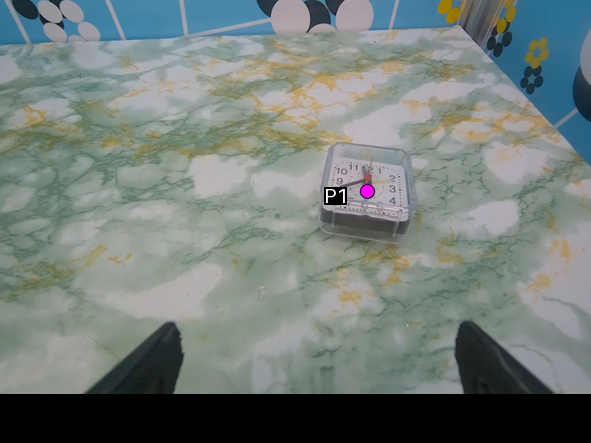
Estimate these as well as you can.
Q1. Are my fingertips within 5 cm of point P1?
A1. No.

